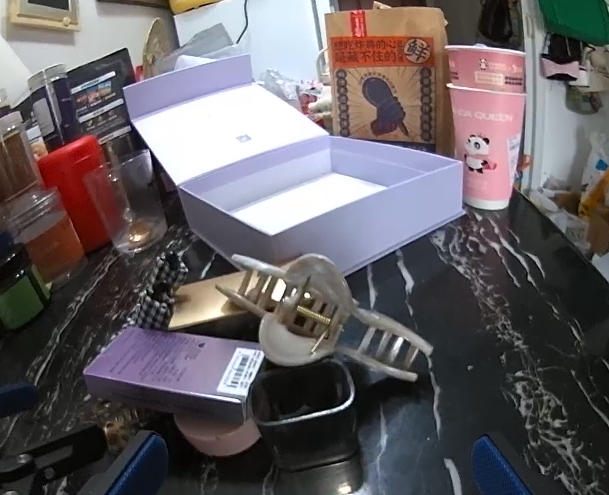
The range from the camera to the spot at pixel (x=524, y=200) is 38.6 centimetres.
Along the camera's viewing axis, the spot at pixel (x=460, y=186) is 34.9 centimetres out.
The distance from the spot at pixel (x=573, y=295) to the spot at pixel (x=45, y=136) is 61.1 centimetres.
Of the spot at pixel (x=338, y=388) and the spot at pixel (x=355, y=221), the shallower in depth is the spot at pixel (x=338, y=388).
The distance from the camera to the spot at pixel (x=45, y=136) is 39.9 centimetres.
The spot at pixel (x=573, y=295) appears at a camera distance of 23.0 centimetres.
